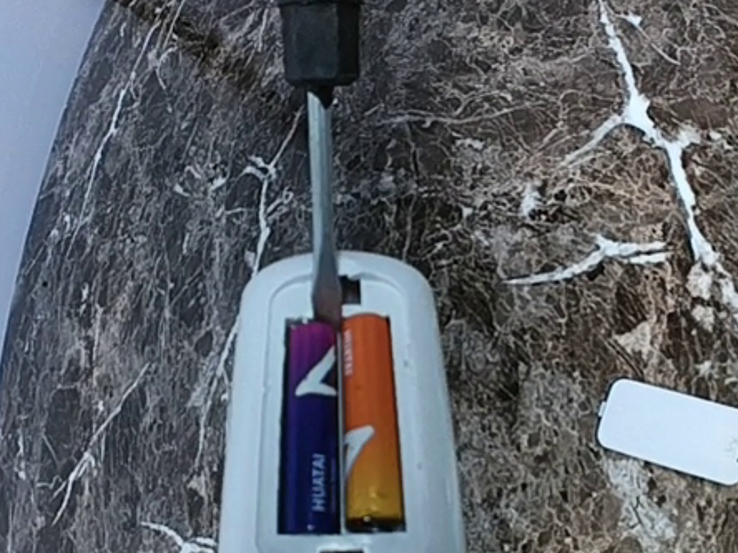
At which pixel can you see the white remote control, and how far away, in cm?
Answer: (341, 479), 9.4 cm
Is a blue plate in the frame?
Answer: nope
Where in the image can you see the small white battery cover?
Answer: (678, 432)
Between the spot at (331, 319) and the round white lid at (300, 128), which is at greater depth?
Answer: The camera can't see the round white lid from here.
